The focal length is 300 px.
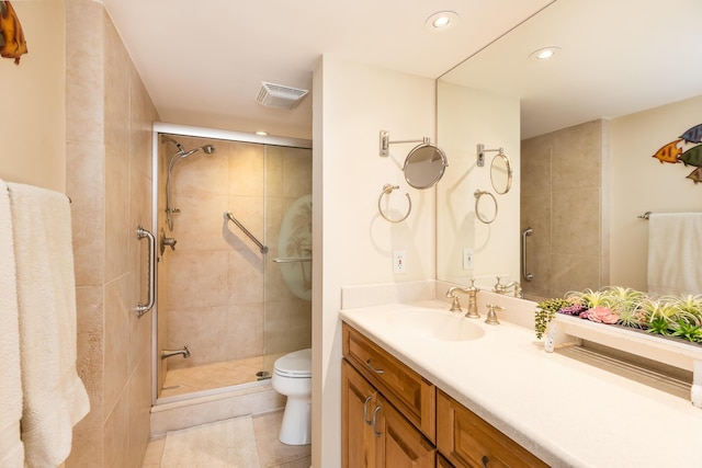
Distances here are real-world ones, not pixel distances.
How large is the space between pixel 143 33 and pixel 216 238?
1.68 metres

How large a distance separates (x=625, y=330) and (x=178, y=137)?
2580 mm

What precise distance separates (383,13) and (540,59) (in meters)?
0.66

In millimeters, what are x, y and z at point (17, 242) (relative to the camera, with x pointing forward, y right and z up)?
(647, -715, -19)

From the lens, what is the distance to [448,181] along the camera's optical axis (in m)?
1.67

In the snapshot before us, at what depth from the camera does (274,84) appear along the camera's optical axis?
1.75 m

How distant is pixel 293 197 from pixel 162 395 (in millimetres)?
1669

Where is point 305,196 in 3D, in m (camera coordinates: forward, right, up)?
(2.41, -0.36, 0.30)

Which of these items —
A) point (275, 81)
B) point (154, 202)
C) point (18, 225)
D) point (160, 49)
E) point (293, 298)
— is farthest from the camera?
point (293, 298)

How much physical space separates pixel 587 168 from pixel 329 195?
102cm

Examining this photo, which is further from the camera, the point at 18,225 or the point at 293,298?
the point at 293,298

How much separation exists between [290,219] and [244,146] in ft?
2.34

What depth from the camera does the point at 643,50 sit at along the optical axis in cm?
97

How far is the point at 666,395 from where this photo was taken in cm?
73

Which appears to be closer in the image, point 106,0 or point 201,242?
point 106,0

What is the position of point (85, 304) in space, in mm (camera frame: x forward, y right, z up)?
(1087, -957, -252)

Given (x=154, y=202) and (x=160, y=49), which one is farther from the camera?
(x=154, y=202)

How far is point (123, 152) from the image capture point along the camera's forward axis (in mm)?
1347

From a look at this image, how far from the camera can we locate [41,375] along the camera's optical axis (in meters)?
0.68

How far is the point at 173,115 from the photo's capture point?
2.28 metres

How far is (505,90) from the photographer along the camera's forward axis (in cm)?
140

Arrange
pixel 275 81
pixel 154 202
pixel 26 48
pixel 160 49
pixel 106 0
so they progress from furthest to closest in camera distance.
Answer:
pixel 154 202
pixel 275 81
pixel 160 49
pixel 106 0
pixel 26 48

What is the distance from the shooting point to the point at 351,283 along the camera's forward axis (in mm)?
1501
